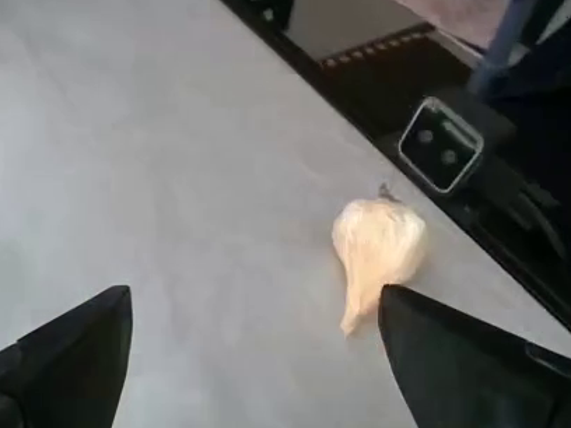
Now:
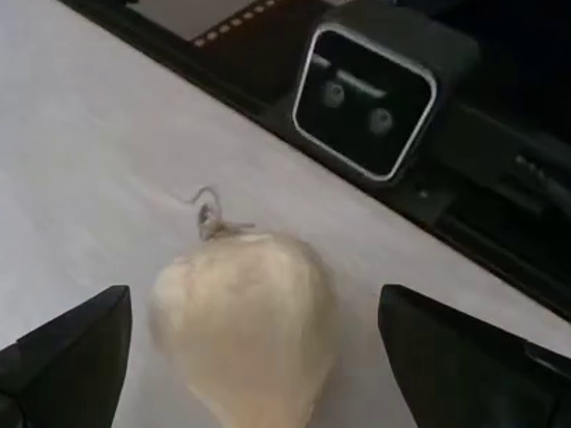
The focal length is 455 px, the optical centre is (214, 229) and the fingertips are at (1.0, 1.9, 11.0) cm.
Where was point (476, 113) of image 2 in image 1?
[504, 164]
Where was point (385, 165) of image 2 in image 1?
[445, 184]
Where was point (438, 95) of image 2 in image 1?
[483, 151]
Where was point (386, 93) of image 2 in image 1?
[456, 142]
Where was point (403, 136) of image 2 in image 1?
[459, 168]
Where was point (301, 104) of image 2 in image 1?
[405, 139]
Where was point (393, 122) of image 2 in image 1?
[456, 159]
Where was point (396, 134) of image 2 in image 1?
[455, 167]
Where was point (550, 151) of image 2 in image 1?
[535, 192]
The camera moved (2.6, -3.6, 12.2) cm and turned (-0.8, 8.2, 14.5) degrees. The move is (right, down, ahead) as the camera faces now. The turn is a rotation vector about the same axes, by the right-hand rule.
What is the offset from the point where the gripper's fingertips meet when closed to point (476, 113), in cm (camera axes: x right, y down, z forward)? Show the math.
In image 1: (504, 164)
Lens distortion: small
Without the rotation = (504, 164) rotated by (0.8, -8.2, -14.5) degrees = (397, 105)
Disparity in x = 397 - 476 = -79 px
Pixels from centre = 397 - 214 = 183 px
Depth = (focal length * move right - pixels from centre * move ahead) / disparity = (455 * 2.6 - 183 * 12.2) / (-79) = (1183 - 2232.6) / (-79) = -1049.6 / (-79) = 13.3 cm
Right of the camera = (x - centre x) * depth / focal length = (476 - 214) * 13.3 / 455 = 7.7 cm
Down from the camera = (y - centre y) * depth / focal length = (113 - 229) * 13.3 / 455 = -3.4 cm
From the fingertips = (right, down, depth) - fingertips = (7.7, -3.4, 13.3) - (1.0, 1.9, 11.0) = (6.7, -5.3, 2.3) cm
Would closing now pinch that exact spot? no
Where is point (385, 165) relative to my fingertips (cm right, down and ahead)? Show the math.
In image 1: (445, 184)
Lens distortion: small
Without the rotation = (445, 184) rotated by (0.8, -8.2, -14.5) degrees = (351, 135)
Disparity in x = 351 - 385 = -34 px
Pixels from centre = 351 - 214 = 137 px
Depth = (focal length * move right - pixels from centre * move ahead) / disparity = (455 * 2.6 - 137 * 12.2) / (-34) = (1183 - 1671.4) / (-34) = -488.4 / (-34) = 14.4 cm
Right of the camera = (x - centre x) * depth / focal length = (385 - 214) * 14.4 / 455 = 5.4 cm
Down from the camera = (y - centre y) * depth / focal length = (165 - 229) * 14.4 / 455 = -2.0 cm
From the fingertips = (right, down, depth) - fingertips = (5.4, -2.0, 14.4) - (1.0, 1.9, 11.0) = (4.4, -3.9, 3.4) cm
Would closing now pinch that exact spot? no
